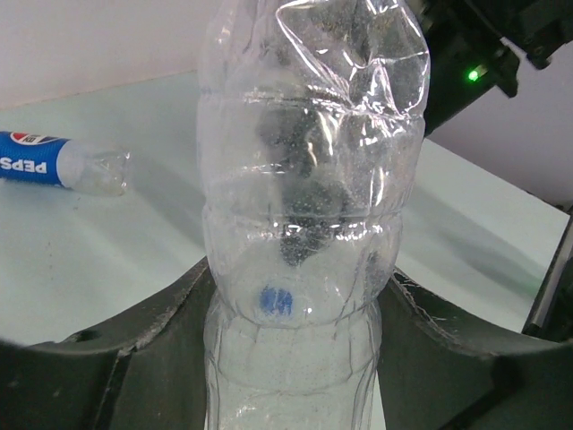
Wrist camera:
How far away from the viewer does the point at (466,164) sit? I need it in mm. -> 693 millimeters.
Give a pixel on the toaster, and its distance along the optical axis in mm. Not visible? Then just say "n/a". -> n/a
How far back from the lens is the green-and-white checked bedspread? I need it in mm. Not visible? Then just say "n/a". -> n/a
